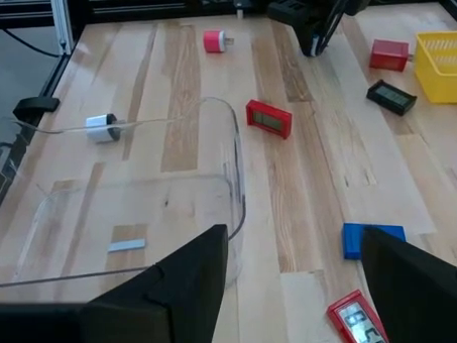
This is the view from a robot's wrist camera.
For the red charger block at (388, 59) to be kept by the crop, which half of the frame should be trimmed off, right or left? left
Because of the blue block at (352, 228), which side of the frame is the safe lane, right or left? left
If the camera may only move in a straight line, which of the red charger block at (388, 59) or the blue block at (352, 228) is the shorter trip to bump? the blue block
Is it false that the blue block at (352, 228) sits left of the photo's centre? yes
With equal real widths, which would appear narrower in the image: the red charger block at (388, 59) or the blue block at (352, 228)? the red charger block
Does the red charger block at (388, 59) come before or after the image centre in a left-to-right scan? after
